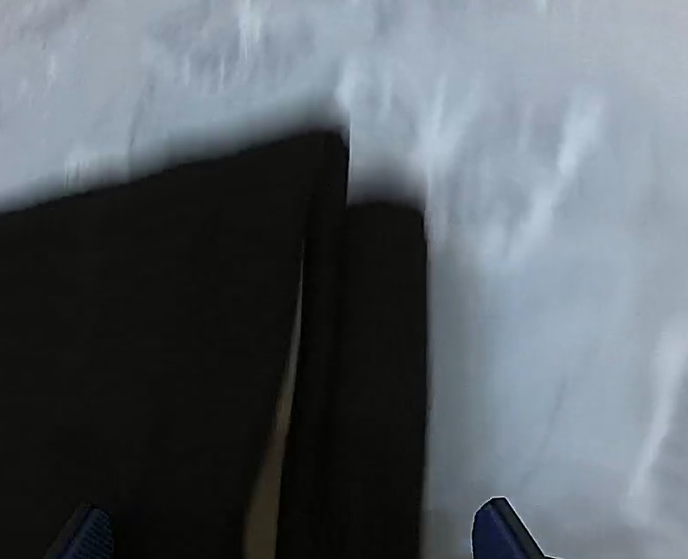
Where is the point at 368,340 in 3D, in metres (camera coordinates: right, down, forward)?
(0.007, 0.016, 0.147)

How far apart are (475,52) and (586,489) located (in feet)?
0.61

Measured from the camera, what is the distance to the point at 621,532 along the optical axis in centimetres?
12.0

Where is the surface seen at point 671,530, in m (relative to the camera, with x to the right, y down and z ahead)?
(0.088, 0.061, 0.116)

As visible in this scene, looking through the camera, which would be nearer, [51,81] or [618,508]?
[618,508]

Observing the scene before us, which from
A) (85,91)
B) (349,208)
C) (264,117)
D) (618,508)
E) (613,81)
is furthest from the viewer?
(85,91)

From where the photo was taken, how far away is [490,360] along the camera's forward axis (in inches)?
6.15

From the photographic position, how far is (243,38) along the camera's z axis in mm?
294

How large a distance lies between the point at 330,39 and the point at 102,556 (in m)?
0.25

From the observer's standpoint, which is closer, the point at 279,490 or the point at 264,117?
the point at 279,490

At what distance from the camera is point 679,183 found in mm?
169

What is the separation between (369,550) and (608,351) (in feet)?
0.29

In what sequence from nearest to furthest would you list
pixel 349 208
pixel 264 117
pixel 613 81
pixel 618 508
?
pixel 618 508
pixel 349 208
pixel 613 81
pixel 264 117

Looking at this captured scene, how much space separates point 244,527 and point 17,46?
21.89 inches

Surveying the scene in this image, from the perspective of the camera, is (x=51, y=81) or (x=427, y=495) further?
(x=51, y=81)

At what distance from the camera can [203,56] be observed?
0.977 feet

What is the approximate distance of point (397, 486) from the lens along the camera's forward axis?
0.420 feet

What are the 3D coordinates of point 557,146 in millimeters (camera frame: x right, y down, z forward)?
(79, -51, 191)

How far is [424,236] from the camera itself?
173mm

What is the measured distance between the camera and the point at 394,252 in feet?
0.54

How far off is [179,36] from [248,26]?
0.181ft

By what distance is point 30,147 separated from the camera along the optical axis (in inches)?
12.49

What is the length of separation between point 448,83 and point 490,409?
5.59 inches
